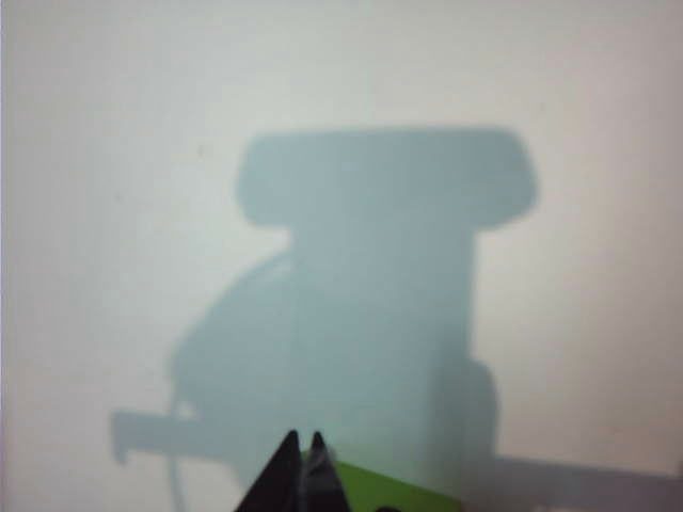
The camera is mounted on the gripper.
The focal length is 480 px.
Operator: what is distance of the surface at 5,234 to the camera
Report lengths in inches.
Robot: 6.6
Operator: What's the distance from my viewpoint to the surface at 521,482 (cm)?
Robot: 13.9
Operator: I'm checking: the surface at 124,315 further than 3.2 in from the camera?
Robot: yes
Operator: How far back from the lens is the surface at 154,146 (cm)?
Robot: 14.6
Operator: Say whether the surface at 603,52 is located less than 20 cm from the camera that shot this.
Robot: yes
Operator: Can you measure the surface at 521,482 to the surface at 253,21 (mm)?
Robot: 148
